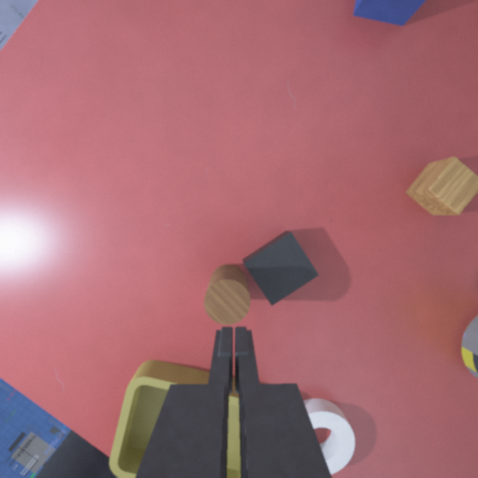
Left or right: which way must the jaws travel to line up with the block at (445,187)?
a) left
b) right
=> b) right
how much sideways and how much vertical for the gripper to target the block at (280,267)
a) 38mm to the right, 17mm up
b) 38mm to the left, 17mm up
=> a) 38mm to the right, 17mm up
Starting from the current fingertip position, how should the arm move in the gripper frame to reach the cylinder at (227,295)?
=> 4mm to the left, 5mm up, 67mm forward
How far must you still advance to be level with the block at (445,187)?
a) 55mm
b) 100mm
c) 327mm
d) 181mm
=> b) 100mm
